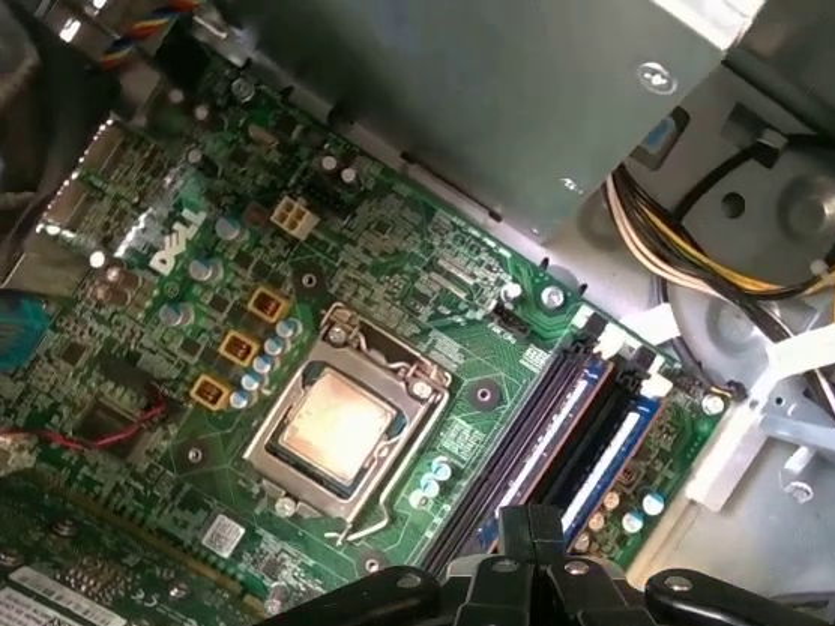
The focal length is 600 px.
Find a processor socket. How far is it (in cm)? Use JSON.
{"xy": [338, 439], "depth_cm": 21.0}
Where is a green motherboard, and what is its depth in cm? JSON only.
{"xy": [256, 255], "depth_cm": 21.0}
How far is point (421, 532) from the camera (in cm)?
21.8
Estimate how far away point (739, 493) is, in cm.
24.2
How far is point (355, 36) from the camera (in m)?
0.14
